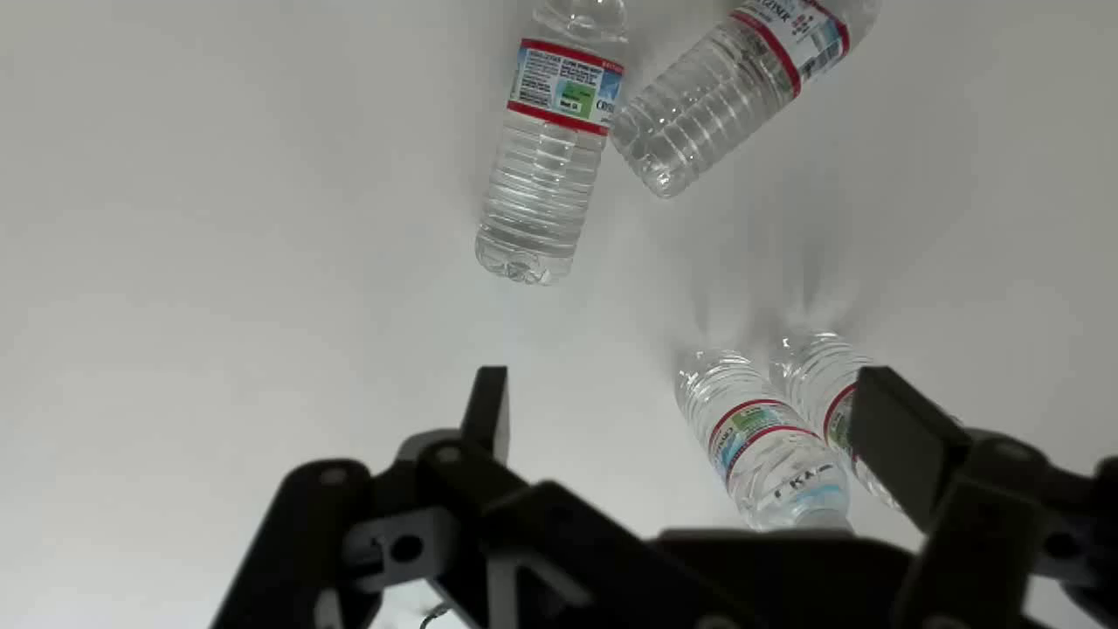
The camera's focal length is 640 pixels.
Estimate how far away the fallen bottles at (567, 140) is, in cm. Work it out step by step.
Actual size ≈ 6.0 cm
Edge pixels: (504, 126), (603, 148)
Size in the image = sqrt((603 - 504)^2 + (148 - 126)^2) = 101 px
Depth = focal length * actual size / size in the image = 640 * 6.0 / 101 = 38.0 cm
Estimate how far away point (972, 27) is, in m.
0.432
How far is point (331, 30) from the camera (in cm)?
40.2
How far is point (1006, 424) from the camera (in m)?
0.545
